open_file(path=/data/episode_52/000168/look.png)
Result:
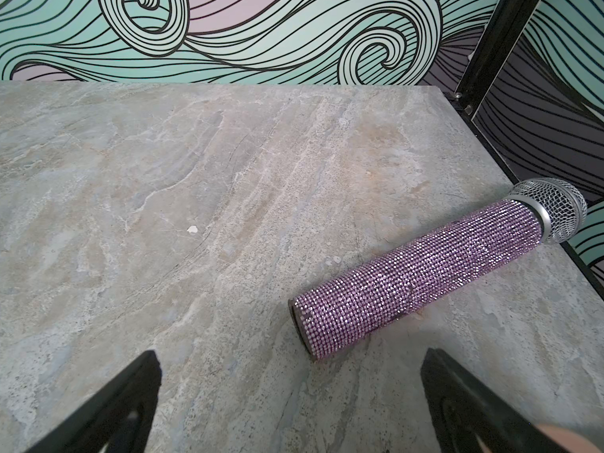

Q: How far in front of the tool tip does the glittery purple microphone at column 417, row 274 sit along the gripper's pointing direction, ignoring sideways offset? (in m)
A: 0.069 meters
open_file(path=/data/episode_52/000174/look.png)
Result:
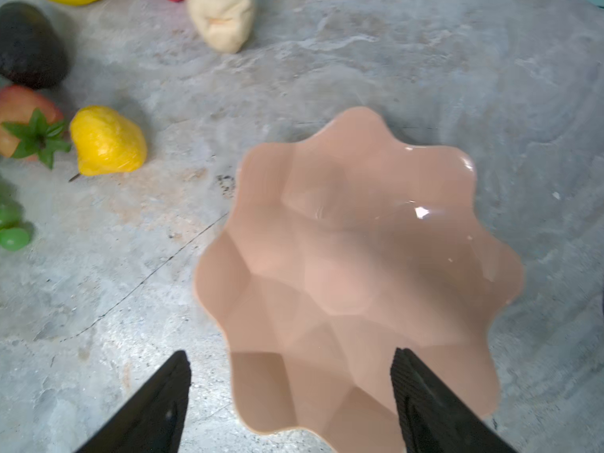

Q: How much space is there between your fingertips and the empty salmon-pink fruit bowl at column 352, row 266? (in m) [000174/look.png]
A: 0.183 meters
